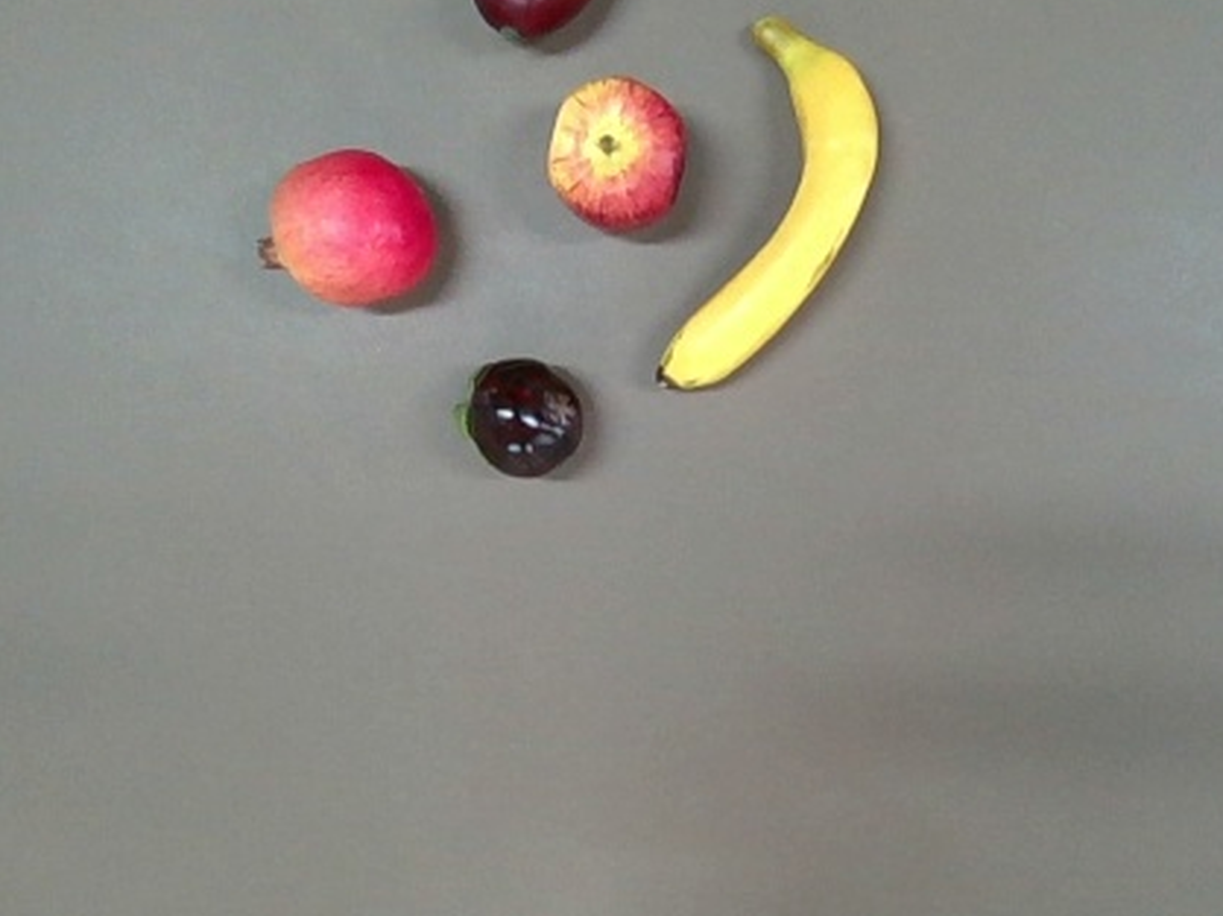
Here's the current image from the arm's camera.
From this photo, how wide is the apple near [615, 159], in meters? Use a full sentence.
Measured across, the apple near [615, 159] comes to 0.064 meters.

